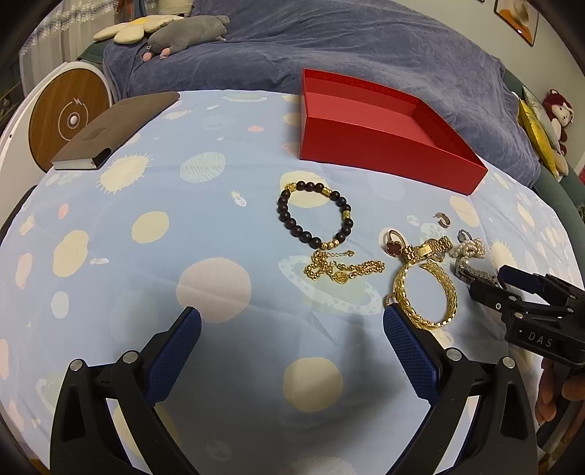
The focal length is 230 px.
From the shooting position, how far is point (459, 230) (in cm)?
19.7

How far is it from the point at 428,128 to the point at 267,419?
46.2 centimetres

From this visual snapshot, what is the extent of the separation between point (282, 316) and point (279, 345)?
18 mm

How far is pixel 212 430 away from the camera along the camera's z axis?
0.09 m

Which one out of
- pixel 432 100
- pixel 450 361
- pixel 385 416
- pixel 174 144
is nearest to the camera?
pixel 450 361

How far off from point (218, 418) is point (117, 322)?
0.09m

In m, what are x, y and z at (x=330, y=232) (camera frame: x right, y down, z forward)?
(0.028, -0.010, 0.171)

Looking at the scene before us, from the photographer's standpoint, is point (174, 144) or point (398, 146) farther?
point (174, 144)

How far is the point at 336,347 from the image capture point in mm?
124

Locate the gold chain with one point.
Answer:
[340, 269]

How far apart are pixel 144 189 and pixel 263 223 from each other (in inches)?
4.85

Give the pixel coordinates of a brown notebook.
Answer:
(113, 132)

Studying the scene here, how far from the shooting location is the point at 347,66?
1.971 feet

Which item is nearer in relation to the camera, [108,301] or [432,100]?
[108,301]

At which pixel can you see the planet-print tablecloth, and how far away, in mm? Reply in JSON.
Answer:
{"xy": [153, 263], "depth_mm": 138}

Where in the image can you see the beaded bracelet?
[314, 216]

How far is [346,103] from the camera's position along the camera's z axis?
338 millimetres

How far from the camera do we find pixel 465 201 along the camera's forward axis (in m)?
0.23

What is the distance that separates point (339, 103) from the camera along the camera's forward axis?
1.083 feet

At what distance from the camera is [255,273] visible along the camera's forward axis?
145 millimetres

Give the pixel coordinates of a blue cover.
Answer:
[365, 44]

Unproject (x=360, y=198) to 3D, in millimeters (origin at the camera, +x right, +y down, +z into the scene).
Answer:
(60, -43, 197)
